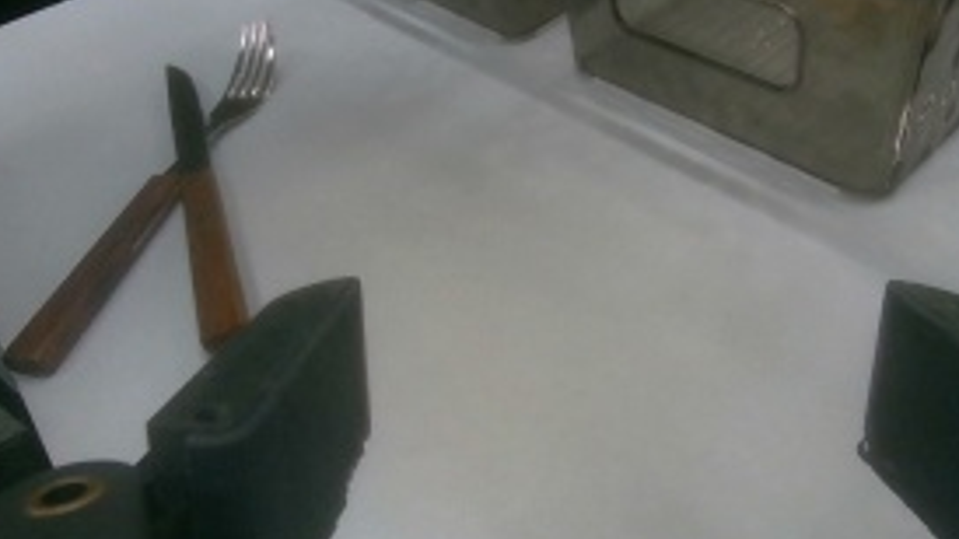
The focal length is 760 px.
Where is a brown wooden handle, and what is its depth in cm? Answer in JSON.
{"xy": [36, 351], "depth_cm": 25.3}
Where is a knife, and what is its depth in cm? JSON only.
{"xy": [211, 253], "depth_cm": 27.3}
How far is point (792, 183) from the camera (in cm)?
26.7
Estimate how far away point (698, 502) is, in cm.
19.3
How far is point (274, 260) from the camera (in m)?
0.278
